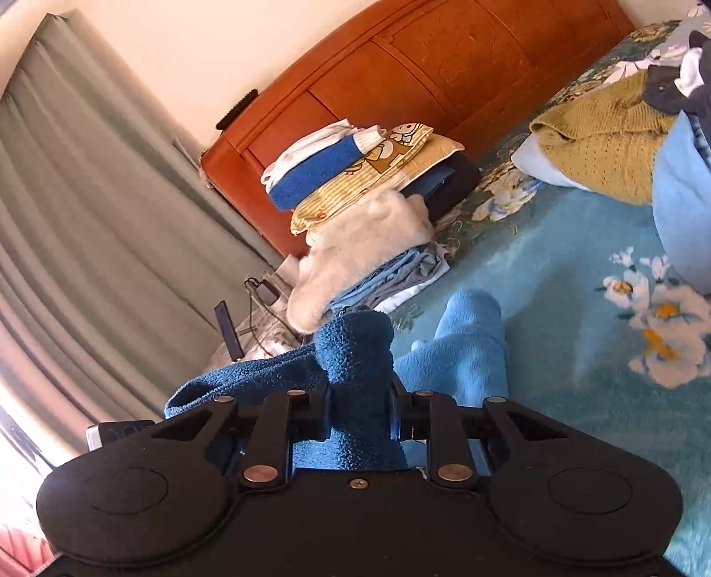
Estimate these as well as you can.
Am I right that the grey curtain near (89,213) is closer to the camera than the spot at (335,456), or not? Return a boolean.

False

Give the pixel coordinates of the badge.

Not in frame

Locate the orange headboard with one point.

(400,80)

